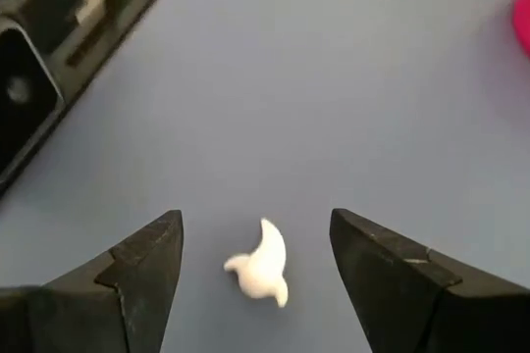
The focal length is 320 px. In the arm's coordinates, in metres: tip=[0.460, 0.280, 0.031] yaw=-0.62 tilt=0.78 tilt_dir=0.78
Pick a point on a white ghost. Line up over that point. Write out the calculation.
White ghost: pixel (259, 266)
Where the gripper would land: (239, 244)
Error right in the image ≈ 0.006 m
Error up in the image ≈ -0.010 m
Image right, in the arm's axes = (cos(yaw), sin(yaw)) = (cos(-0.62), sin(-0.62)) = (0.814, -0.581)
Image up, in the arm's axes = (-sin(yaw), cos(yaw)) = (0.581, 0.814)
Move = error right · image right + error up · image up = 0.006 · (0.814, -0.581) + (-0.010) · (0.581, 0.814) = (-0.001, -0.012) m
Goal = tip + move = (0.460, 0.280) + (-0.001, -0.012) = (0.459, 0.268) m
Length of the move = √((-0.001)² + (-0.012)²) = 0.012 m
Already lined up (within 0.02 m)? 0.012 < 0.02, so yes
